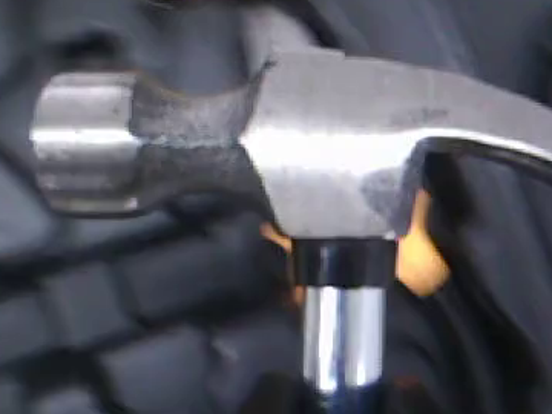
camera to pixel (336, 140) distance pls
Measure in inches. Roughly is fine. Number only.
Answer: 4
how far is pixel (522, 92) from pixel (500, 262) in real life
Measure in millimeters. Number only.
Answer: 53
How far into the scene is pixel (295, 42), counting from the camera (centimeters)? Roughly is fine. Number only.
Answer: 23
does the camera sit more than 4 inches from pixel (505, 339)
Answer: yep
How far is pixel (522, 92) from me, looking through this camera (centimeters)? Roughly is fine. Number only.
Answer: 23
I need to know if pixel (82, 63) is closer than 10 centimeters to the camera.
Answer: nope
